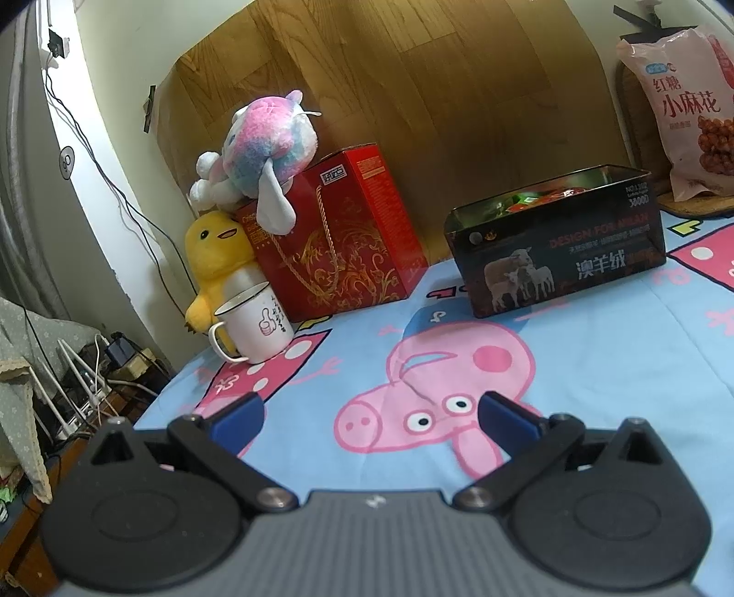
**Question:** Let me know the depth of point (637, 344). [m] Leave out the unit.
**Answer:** 0.182

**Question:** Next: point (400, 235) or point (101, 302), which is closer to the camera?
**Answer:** point (400, 235)

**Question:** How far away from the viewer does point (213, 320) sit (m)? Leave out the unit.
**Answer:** 0.473

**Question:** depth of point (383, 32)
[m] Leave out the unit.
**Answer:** 0.360

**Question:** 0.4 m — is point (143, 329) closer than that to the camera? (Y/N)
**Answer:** N

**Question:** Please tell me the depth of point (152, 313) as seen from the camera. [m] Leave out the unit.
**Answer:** 0.619

